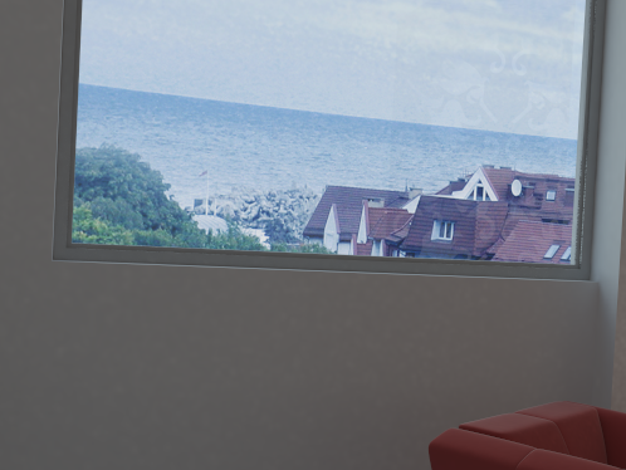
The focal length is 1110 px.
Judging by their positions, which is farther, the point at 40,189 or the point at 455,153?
the point at 455,153

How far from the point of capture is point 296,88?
192 inches

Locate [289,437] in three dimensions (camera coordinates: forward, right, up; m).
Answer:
(4.80, -0.10, -0.87)

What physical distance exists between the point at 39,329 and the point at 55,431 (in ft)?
1.37

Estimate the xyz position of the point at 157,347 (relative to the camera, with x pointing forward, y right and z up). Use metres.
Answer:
(4.69, -0.63, -0.47)

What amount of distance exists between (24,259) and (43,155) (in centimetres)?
42

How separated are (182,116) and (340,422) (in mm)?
1474

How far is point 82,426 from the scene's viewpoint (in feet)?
15.2

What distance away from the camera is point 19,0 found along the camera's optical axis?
14.9 ft

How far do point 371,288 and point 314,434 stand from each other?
2.21 ft

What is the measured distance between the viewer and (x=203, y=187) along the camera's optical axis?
4.83 m

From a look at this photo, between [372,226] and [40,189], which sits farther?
[372,226]

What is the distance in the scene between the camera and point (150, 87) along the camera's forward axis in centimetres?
478

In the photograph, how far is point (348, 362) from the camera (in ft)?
15.9

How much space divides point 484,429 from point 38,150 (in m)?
2.10

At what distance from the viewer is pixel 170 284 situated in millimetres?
4689

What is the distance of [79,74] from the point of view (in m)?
4.72

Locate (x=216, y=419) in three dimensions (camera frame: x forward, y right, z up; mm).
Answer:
(4741, -399, -774)

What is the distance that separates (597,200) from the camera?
5.10 metres

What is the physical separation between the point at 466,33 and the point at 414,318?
1.31m
